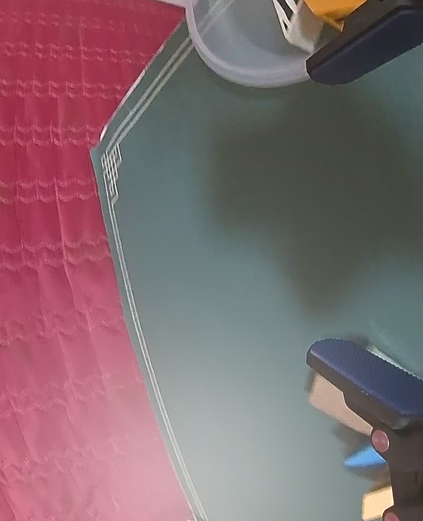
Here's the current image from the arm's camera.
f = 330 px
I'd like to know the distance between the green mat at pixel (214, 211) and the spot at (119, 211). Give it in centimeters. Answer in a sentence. Measured point to point, the green mat at pixel (214, 211) and the spot at (119, 211) are 20.8cm apart.
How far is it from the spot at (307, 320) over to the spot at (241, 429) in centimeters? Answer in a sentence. The straight-line distance between the spot at (307, 320) and the spot at (241, 429) is 15.7cm.
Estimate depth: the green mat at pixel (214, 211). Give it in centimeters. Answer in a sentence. As far as I can tell, the green mat at pixel (214, 211) is 30.0cm from the camera.
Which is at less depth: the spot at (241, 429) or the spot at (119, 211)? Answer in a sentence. Of the spot at (241, 429) and the spot at (119, 211), the shallower in depth is the spot at (241, 429).
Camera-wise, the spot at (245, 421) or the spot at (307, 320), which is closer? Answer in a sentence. Depth-wise, of the spot at (245, 421) and the spot at (307, 320), the nearer is the spot at (307, 320).
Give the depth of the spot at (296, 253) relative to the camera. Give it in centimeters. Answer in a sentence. The z-distance from the camera to the spot at (296, 253) is 23.6cm.
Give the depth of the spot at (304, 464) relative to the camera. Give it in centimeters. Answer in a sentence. In this image, the depth of the spot at (304, 464) is roughly 25.4cm.
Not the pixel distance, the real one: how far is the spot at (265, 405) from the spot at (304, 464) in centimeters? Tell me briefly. Straight-line distance, the spot at (265, 405) to the spot at (304, 464): 7.0cm.
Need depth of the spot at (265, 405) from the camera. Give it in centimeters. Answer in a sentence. The camera is separated from the spot at (265, 405) by 28.3cm.
